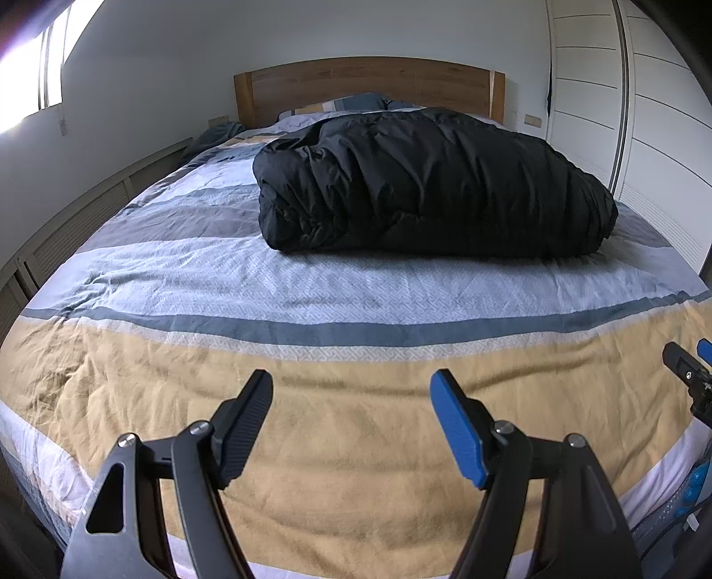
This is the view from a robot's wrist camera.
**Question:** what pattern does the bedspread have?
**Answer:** wide horizontal stripes

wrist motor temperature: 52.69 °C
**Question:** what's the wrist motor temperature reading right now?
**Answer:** the wrist motor is reading 52.69 °c.

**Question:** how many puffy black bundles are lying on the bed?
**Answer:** just one

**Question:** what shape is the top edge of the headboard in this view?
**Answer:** it looks gently curved, like a shallow arch.

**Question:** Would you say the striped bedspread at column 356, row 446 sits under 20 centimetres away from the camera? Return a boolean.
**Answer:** True

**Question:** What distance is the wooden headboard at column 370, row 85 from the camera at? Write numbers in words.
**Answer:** One hundred thirty-nine centimetres.

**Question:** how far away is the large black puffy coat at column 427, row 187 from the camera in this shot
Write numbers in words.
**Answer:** Twenty-five centimetres.

